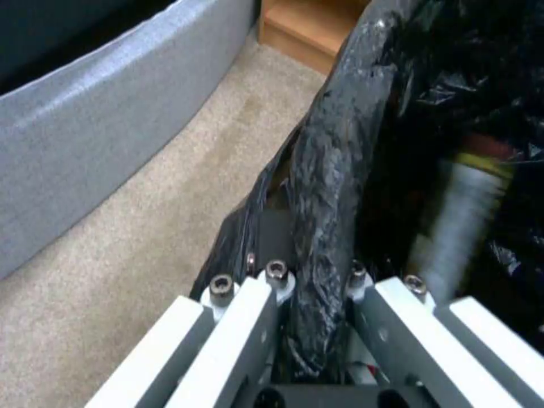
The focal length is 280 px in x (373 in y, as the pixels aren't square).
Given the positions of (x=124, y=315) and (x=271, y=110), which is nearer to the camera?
(x=124, y=315)

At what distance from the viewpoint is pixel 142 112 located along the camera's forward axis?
1.641 feet

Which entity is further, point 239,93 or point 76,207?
point 239,93

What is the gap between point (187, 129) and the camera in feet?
2.053

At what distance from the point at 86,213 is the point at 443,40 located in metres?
0.547

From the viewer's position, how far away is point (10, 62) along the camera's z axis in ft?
1.130

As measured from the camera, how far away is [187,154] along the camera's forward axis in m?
0.593

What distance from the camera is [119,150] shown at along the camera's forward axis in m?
0.490

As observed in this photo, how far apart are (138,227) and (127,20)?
26.4 cm

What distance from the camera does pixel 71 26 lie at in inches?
15.23

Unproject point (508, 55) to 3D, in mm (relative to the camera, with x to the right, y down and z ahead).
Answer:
(142, -67, 166)

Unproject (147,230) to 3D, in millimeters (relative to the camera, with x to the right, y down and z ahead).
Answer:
(-226, 36, 497)

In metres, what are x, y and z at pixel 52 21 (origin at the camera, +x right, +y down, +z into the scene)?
(-0.294, -0.183, 0.365)

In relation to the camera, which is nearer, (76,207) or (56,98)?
(56,98)

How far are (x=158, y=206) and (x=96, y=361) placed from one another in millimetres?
214

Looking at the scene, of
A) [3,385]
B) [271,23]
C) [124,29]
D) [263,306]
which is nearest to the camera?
[263,306]

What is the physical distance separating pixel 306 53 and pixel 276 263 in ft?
2.581

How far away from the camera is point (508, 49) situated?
164 millimetres

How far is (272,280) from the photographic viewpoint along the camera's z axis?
0.098 m

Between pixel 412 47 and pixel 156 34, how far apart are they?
1.514 ft

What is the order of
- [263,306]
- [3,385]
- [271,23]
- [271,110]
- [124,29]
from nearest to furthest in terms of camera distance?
[263,306], [3,385], [124,29], [271,110], [271,23]

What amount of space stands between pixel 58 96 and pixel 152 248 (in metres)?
0.217

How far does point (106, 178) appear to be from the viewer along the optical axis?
0.491 meters
